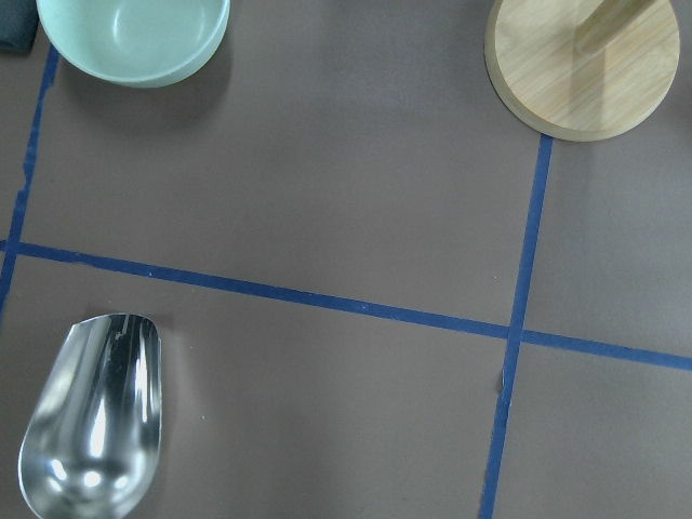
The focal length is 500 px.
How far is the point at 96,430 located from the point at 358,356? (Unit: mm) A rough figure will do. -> 202 millimetres
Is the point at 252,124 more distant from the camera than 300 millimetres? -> yes
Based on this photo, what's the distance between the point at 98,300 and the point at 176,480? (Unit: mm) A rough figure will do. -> 154 millimetres
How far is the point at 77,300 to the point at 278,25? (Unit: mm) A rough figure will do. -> 270 millimetres
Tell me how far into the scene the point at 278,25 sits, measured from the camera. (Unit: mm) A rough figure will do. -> 399 millimetres
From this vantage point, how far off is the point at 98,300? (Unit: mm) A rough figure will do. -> 393 millimetres
